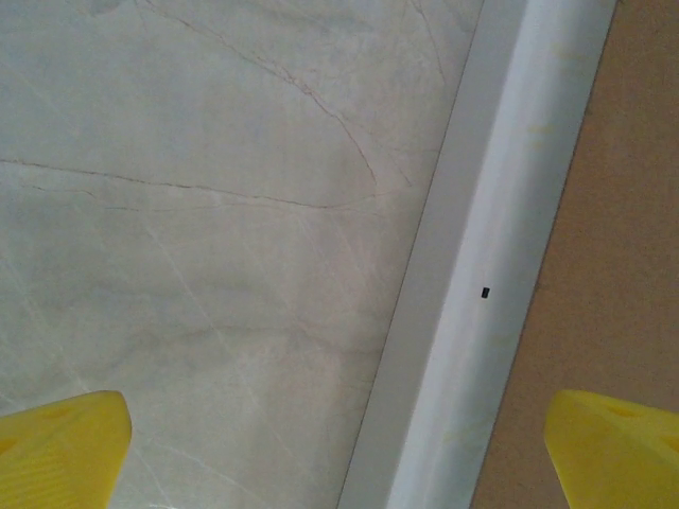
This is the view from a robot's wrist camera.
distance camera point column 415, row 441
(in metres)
Somewhere near 0.159 metres.
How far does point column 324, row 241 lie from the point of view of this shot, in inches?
It's roughly 5.9 inches from the lens.
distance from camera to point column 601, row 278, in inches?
Approximately 6.1 inches.
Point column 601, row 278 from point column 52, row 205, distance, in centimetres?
roughly 18.3 centimetres
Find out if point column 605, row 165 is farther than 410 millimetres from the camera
no
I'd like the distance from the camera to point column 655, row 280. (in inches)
Somewhere near 5.7 inches.
